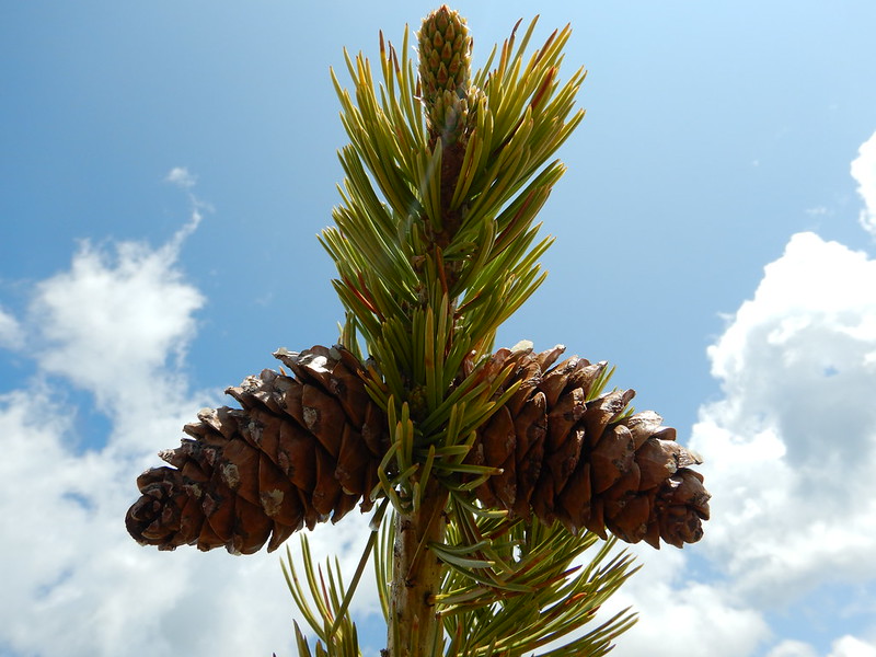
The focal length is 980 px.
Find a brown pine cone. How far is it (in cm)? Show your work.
Location: (267, 460)
Edge pixels: (136, 539), (370, 399)
Size in pixels = sqrt((370 - 136)^2 + (539 - 399)^2) = 273 px
Actual size: about 9.5 cm
Distance = focal length * actual size / size in pixels = 980 * 9.5 / 273 = 34.1 cm
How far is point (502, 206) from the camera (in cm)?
39.0
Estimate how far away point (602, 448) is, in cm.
34.7
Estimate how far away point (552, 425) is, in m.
0.35
